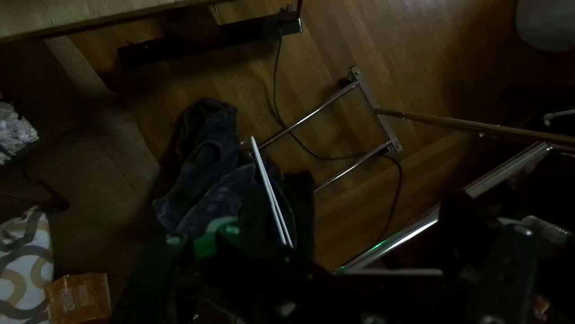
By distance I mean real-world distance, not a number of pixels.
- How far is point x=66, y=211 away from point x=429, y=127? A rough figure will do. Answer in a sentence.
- They're about 1.3 metres apart.
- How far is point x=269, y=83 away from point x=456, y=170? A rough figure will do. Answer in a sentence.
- They're about 0.9 metres apart.
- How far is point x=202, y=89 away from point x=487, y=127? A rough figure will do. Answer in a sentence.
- They're about 1.0 metres apart.
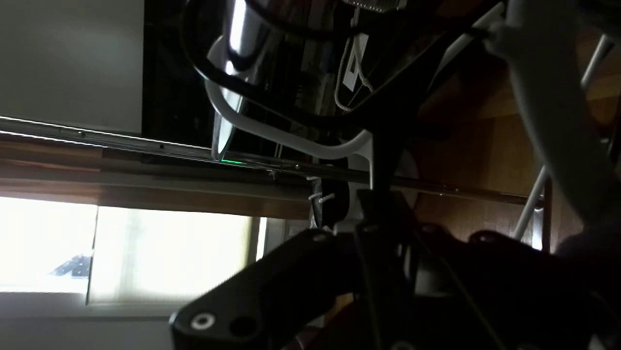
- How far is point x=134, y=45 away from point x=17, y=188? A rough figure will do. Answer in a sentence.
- They're about 1.0 metres apart.
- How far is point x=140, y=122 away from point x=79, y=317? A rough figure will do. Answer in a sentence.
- They're about 1.2 metres apart.
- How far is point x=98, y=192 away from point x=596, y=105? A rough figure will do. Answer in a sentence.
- They're about 2.2 metres apart.
